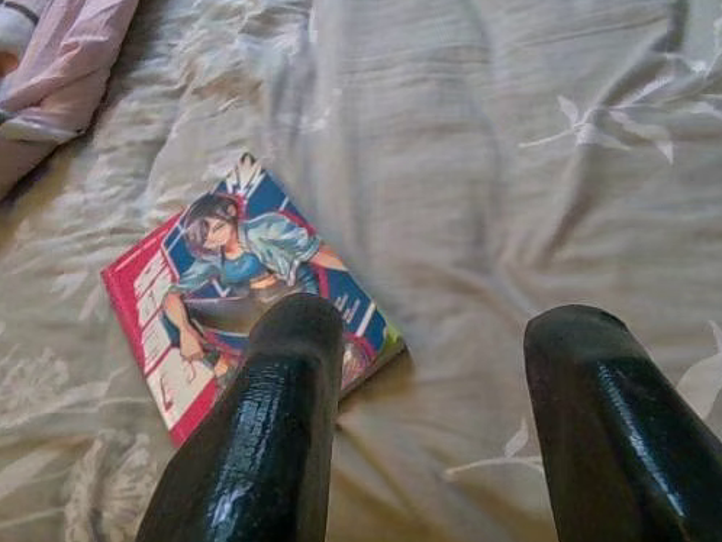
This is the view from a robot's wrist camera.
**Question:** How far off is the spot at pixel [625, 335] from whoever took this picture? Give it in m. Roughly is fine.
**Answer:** 0.08 m

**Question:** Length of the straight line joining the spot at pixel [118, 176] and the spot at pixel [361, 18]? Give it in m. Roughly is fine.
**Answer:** 0.25 m

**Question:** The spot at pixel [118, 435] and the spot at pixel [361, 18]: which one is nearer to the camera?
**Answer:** the spot at pixel [118, 435]

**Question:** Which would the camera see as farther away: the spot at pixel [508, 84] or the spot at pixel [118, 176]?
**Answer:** the spot at pixel [118, 176]

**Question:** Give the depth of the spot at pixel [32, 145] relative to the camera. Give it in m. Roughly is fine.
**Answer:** 0.53 m

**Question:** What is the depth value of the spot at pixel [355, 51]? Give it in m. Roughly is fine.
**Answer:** 0.49 m

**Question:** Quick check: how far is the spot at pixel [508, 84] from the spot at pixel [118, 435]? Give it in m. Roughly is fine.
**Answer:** 0.35 m

